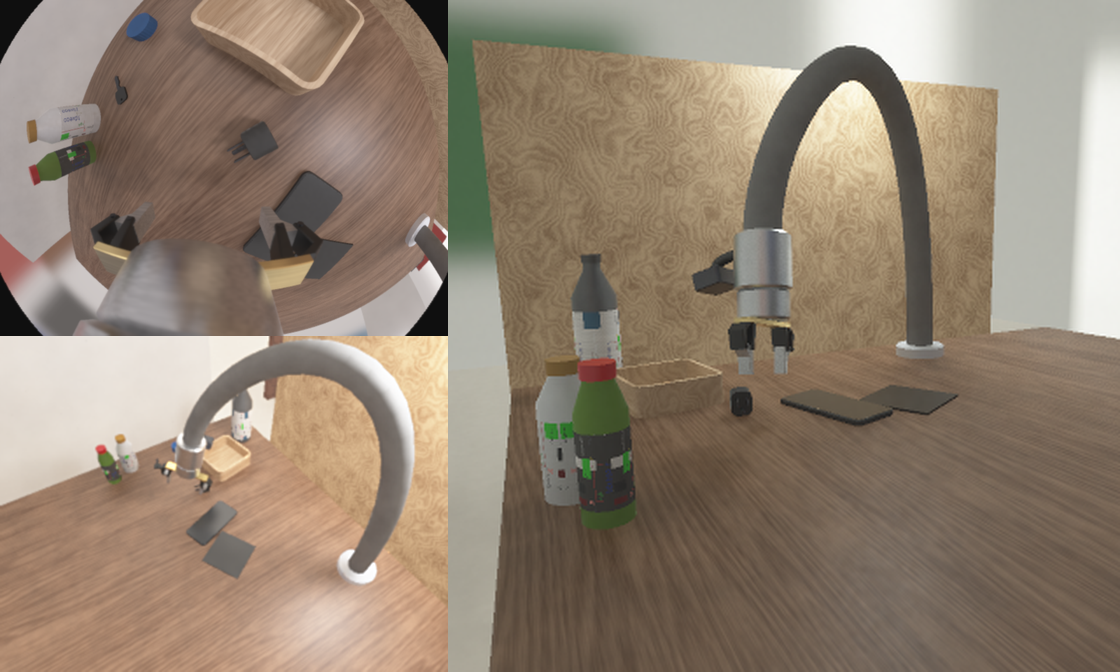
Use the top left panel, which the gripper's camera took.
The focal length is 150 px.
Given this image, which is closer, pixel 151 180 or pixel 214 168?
pixel 214 168

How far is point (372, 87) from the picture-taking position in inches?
4.15

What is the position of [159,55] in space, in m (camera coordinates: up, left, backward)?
(0.140, 0.080, -0.143)

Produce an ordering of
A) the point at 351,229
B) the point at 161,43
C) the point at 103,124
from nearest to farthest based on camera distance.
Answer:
1. the point at 161,43
2. the point at 351,229
3. the point at 103,124

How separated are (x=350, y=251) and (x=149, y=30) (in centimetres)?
46.5

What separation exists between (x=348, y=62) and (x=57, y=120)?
0.37 metres

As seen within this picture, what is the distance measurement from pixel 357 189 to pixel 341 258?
0.14 meters

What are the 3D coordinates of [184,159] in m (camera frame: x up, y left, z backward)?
(0.011, 0.048, -0.182)

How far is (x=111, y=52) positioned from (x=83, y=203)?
378 millimetres

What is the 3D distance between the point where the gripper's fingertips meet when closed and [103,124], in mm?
225

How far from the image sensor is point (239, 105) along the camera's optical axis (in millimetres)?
150

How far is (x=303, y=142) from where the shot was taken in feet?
0.49

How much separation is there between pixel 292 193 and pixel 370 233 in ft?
0.65

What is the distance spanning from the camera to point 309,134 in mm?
145

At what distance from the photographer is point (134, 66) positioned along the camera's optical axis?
0.15m

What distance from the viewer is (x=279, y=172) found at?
0.541ft

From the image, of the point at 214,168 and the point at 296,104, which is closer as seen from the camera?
the point at 296,104

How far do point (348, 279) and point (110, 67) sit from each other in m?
0.63

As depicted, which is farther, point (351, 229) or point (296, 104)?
point (351, 229)

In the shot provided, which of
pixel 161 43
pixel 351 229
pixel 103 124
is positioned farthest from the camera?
pixel 103 124

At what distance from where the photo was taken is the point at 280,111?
0.472 feet

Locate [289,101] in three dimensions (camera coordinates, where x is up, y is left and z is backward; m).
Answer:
(0.068, -0.067, -0.138)

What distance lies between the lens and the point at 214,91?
0.15 meters

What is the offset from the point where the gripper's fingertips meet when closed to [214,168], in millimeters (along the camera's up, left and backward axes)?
(36, -4, -58)

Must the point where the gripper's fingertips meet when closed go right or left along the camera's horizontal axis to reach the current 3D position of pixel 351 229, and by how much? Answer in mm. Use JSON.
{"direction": "right", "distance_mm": 216}

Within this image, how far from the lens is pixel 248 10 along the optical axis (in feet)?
0.34
